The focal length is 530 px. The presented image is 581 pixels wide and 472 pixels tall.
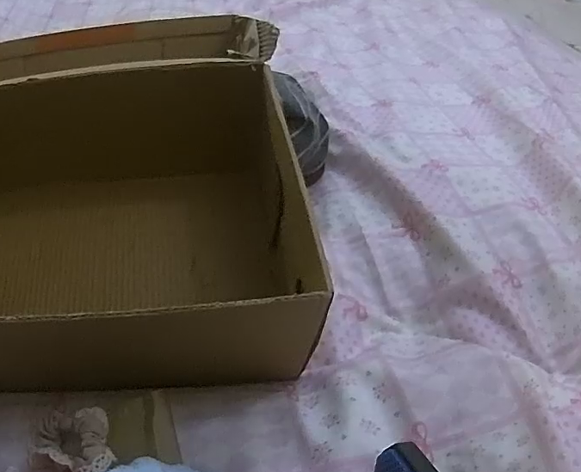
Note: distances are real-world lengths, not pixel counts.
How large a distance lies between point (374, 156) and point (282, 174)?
0.584 feet

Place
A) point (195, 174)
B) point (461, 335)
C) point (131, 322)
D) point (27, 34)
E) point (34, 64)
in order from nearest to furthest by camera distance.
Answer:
1. point (131, 322)
2. point (461, 335)
3. point (195, 174)
4. point (34, 64)
5. point (27, 34)

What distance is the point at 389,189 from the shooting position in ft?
1.433

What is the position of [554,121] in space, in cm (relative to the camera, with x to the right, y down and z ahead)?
(31.7, -13.8, 55.9)

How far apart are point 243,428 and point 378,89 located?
44.4 cm

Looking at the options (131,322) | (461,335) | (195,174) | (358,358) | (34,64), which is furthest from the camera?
(34,64)

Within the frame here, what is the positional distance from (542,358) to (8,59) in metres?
0.530

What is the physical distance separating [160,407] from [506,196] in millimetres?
331

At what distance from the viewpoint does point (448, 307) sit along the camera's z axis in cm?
35.6

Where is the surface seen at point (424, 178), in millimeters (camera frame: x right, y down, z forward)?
(116, -50, 443)

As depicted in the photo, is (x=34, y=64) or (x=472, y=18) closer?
(x=34, y=64)

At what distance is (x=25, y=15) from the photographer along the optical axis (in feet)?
2.526

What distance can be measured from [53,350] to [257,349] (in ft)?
0.338

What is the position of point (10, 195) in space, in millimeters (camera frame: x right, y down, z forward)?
(-219, -37, 379)

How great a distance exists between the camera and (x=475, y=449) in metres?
0.251

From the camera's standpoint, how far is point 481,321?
0.342 meters

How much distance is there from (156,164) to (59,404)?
20.0cm

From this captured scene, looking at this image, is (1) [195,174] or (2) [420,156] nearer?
(1) [195,174]

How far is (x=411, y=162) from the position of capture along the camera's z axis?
0.463 metres

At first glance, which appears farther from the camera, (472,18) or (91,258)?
(472,18)

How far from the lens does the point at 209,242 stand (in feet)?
1.217

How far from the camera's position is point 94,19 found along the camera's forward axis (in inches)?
32.45

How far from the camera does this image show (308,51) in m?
0.680
